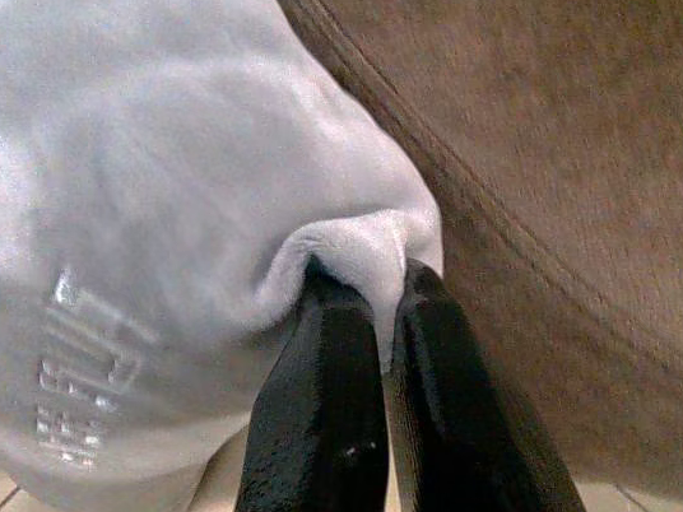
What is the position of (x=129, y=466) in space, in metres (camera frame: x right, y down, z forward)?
(-0.089, 0.089, 0.220)

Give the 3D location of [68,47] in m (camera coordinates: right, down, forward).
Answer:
(-0.055, -0.042, 0.103)

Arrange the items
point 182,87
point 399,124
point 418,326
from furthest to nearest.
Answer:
point 399,124 → point 182,87 → point 418,326

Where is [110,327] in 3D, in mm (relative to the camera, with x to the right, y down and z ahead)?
(-54, 17, 122)

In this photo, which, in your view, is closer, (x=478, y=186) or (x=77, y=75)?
(x=77, y=75)

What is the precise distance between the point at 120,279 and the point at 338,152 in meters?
0.053

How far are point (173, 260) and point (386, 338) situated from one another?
4.4cm

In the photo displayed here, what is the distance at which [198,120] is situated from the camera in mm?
98

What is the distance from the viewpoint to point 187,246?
0.097m

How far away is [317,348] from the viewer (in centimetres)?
7.1

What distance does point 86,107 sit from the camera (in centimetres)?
10.3

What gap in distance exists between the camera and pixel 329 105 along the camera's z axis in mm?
117

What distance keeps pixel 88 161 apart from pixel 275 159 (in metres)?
0.039

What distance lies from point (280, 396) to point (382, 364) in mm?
23

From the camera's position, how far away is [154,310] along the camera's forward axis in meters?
0.108

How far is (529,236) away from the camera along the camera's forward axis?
0.147 m

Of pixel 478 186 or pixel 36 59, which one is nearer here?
pixel 36 59

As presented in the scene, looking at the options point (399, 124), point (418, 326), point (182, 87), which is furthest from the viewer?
point (399, 124)

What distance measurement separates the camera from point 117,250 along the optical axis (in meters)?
0.106

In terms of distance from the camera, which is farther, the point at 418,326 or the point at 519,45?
the point at 519,45

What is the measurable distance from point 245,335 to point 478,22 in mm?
105

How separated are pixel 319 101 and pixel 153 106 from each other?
0.115ft

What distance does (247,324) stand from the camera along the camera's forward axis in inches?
3.61
